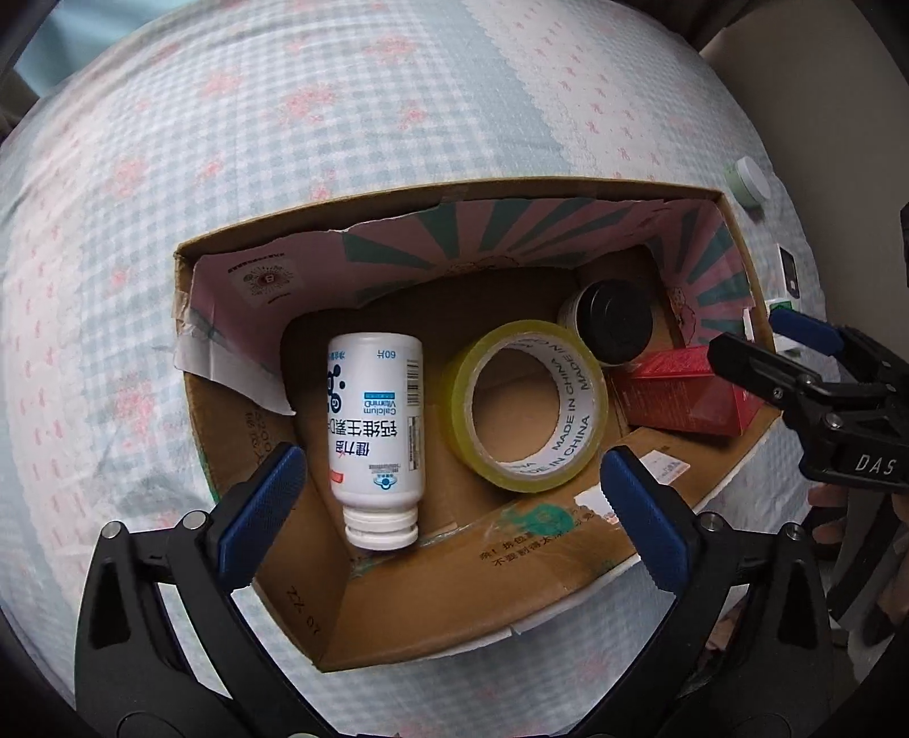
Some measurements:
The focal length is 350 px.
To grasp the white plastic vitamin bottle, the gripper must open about 43 millimeters.
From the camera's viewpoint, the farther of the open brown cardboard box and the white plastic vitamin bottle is the white plastic vitamin bottle.
